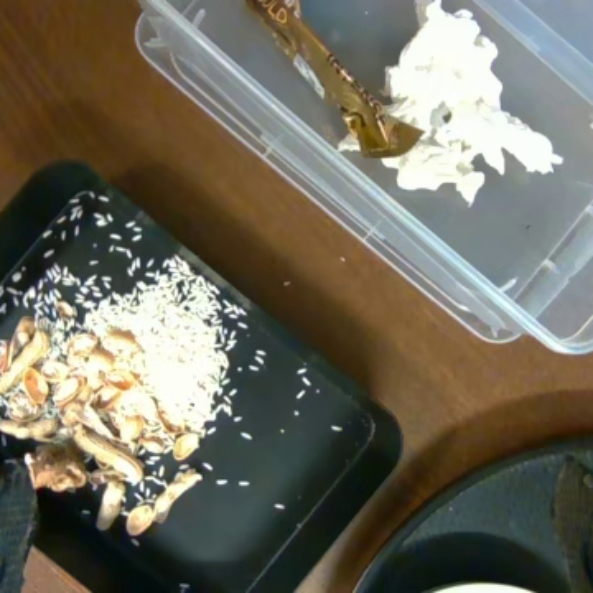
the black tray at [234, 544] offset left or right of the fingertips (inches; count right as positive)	-1.6
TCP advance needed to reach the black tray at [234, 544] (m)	0.169
